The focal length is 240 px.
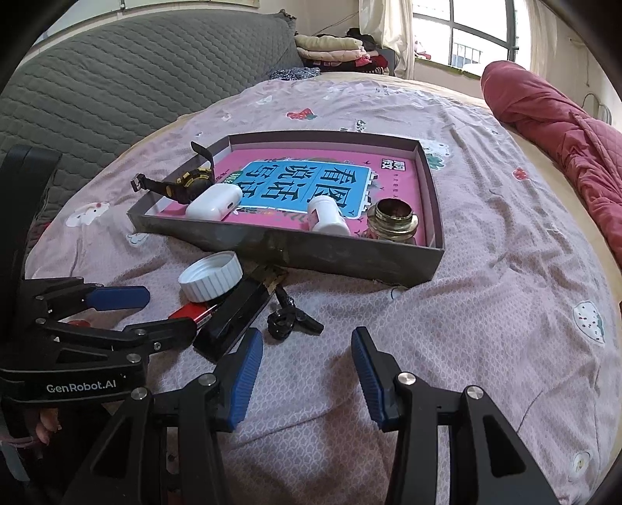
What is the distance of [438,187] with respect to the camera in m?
0.246

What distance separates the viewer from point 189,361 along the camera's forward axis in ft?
0.447

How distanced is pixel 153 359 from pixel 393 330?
16.8 centimetres

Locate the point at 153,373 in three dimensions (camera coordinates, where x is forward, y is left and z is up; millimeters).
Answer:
(131, 110, -72)

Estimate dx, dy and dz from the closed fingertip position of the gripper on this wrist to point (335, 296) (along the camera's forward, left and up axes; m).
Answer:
(0.035, -0.018, 0.020)

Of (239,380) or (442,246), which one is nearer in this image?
(239,380)

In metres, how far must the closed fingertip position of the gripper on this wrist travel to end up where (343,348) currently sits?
0.027

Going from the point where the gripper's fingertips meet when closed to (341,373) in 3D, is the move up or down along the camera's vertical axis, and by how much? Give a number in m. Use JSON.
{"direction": "down", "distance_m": 0.023}

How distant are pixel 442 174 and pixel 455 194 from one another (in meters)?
0.055

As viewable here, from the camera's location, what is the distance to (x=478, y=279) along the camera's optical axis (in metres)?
0.149

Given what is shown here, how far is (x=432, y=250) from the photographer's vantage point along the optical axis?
0.425 feet

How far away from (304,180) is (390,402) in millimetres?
240

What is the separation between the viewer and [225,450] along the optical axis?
0.321 ft

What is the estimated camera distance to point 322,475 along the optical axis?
0.289 ft

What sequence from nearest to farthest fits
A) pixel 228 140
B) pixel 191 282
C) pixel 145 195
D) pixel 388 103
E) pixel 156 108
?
pixel 191 282
pixel 145 195
pixel 228 140
pixel 388 103
pixel 156 108

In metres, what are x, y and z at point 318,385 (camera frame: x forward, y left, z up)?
(0.127, -0.006, -0.066)

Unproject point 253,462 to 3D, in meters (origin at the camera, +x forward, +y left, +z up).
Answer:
(0.095, 0.030, -0.102)

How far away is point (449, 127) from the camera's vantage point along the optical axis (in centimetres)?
39.0

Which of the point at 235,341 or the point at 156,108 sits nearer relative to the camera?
the point at 235,341

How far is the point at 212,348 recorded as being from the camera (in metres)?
0.135

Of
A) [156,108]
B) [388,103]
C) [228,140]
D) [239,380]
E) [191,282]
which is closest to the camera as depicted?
[239,380]

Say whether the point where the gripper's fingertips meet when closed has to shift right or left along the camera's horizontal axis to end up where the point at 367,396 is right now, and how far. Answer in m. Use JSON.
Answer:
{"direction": "right", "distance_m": 0.023}

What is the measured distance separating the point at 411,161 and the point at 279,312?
269 millimetres

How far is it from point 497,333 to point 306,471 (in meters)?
0.145

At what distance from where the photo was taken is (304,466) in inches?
3.61

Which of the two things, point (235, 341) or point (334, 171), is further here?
point (334, 171)

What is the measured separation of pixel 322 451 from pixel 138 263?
22.6 centimetres
